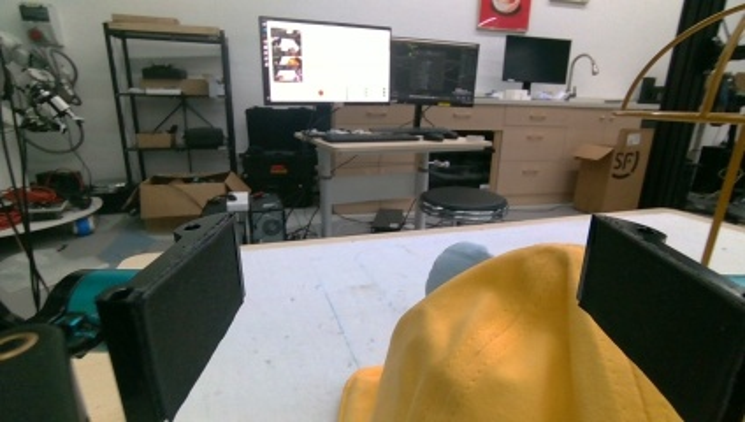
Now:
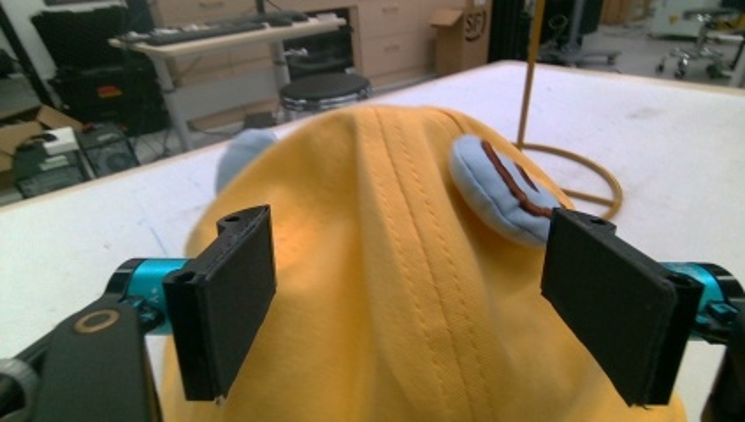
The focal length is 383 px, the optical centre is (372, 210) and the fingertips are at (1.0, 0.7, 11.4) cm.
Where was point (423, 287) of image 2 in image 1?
[632, 407]
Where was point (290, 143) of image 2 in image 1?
[506, 261]
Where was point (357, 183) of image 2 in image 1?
[568, 306]
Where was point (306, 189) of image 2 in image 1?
[514, 299]
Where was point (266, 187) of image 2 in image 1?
[479, 289]
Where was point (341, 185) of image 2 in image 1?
[547, 303]
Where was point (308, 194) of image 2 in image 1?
[515, 303]
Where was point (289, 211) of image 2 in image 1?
[497, 313]
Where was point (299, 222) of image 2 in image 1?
[506, 324]
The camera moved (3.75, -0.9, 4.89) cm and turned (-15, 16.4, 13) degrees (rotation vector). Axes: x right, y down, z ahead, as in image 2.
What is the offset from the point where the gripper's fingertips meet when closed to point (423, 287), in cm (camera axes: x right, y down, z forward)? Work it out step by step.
Match in image 1: (632, 407)
Lens distortion: small
With the camera's turn undone = (632, 407) rotated by (15, -16.4, -13) degrees = (502, 237)
Parallax in x = 502 - 423 = 79 px
Pixels from centre = 502 - 372 = 130 px
Depth = (focal length * move right - pixels from centre * move ahead) / parallax = (383 * 3.75 - 130 * 4.89) / 79 = (1436.25 - 635.7) / 79 = 800.55 / 79 = 10.1 cm
Right of the camera = (x - centre x) * depth / focal length = (423 - 372) * 10.1 / 383 = 1.3 cm
Down from the camera = (y - centre y) * depth / focal length = (287 - 210) * 10.1 / 383 = 2.0 cm
Offset = (right, down, depth) - fingertips = (1.3, 2.0, 10.1) - (1.0, 0.7, 11.4) = (0.3, 1.3, -1.3) cm
Would closing now pinch that exact spot? yes
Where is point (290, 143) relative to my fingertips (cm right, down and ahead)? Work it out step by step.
Match in image 1: (506, 261)
Lens distortion: small
With the camera's turn undone = (506, 261) rotated by (15, -16.4, -13) degrees = (389, 142)
Parallax in x = 389 - 290 = 99 px
Pixels from centre = 389 - 372 = 17 px
Depth = (focal length * move right - pixels from centre * move ahead) / parallax = (383 * 3.75 - 17 * 4.89) / 99 = (1436.25 - 83.13) / 99 = 1353.12 / 99 = 13.7 cm
Right of the camera = (x - centre x) * depth / focal length = (290 - 372) * 13.7 / 383 = -2.9 cm
Down from the camera = (y - centre y) * depth / focal length = (143 - 210) * 13.7 / 383 = -2.4 cm
Offset = (right, down, depth) - fingertips = (-2.9, -2.4, 13.7) - (1.0, 0.7, 11.4) = (-3.9, -3.1, 2.3) cm
Would closing now pinch that exact spot? no
